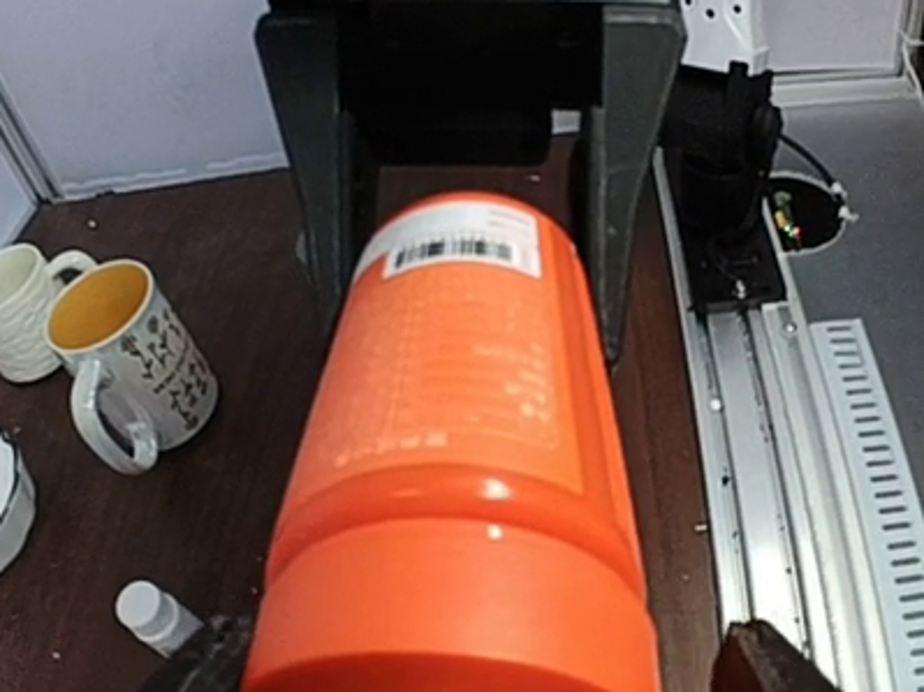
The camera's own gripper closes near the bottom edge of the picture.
> Along the hand's own axes, what displacement gets it to the cap located at (450, 656)? [millimeters] Format: JSON Count right and up and forward as positive.
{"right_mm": -4, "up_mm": 24, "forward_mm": -17}
